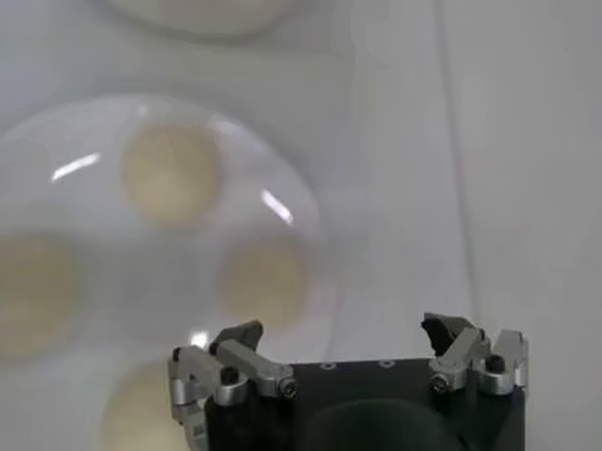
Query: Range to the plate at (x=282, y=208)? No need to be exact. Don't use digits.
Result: forty-one centimetres
